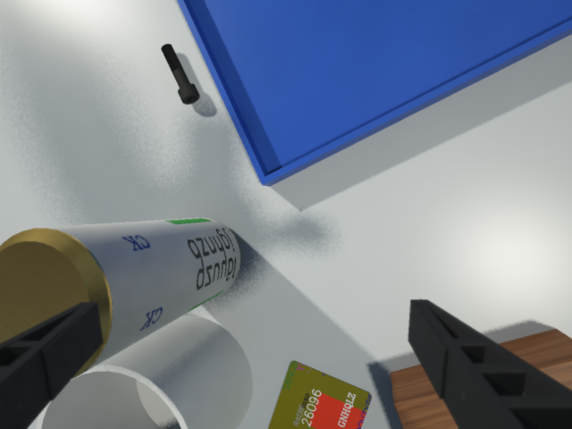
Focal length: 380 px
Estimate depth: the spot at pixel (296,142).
~0.236 m

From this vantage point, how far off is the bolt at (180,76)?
~0.245 m

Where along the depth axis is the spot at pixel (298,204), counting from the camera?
~0.240 m

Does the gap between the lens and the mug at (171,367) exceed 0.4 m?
Nope

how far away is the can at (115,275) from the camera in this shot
~0.128 m

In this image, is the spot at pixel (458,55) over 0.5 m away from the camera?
Nope

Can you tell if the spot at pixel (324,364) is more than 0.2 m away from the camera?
Yep

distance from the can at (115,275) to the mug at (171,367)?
~0.083 m

